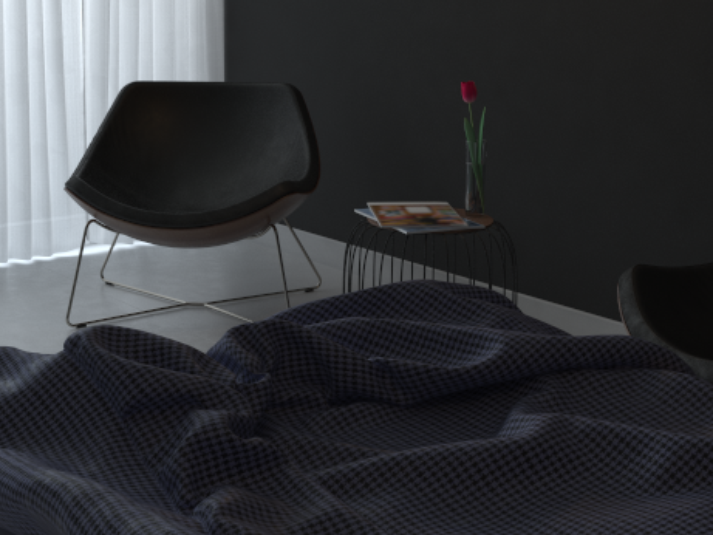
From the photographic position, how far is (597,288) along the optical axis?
13.1 ft

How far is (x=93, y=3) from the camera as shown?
16.1 ft

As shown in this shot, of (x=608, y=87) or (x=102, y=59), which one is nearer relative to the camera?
(x=608, y=87)

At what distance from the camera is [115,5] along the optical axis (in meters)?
4.93

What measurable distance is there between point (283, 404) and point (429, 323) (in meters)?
0.24

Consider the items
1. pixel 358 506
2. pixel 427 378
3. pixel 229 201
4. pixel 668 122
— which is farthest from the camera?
pixel 229 201

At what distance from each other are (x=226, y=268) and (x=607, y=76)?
1643 millimetres

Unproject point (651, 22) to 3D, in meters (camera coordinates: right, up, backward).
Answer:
(0.78, 0.65, -3.69)

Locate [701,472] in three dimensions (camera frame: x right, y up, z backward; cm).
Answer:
(39, -23, -164)

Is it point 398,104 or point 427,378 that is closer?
point 427,378

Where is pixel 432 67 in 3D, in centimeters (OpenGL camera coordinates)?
(24, 64, -438)

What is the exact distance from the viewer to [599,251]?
396cm

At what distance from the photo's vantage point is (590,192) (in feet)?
13.0

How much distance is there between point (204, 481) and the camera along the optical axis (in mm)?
1578

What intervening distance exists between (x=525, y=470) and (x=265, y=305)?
9.20 ft

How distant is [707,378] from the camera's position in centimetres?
262

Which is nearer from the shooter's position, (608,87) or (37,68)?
(608,87)

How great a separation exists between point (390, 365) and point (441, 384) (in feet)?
0.23

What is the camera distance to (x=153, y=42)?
5.12 m

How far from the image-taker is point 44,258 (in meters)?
4.97

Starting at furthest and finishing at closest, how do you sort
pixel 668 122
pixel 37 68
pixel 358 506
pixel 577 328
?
pixel 37 68
pixel 577 328
pixel 668 122
pixel 358 506

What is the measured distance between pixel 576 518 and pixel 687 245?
2263 millimetres

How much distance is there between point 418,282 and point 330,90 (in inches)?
110
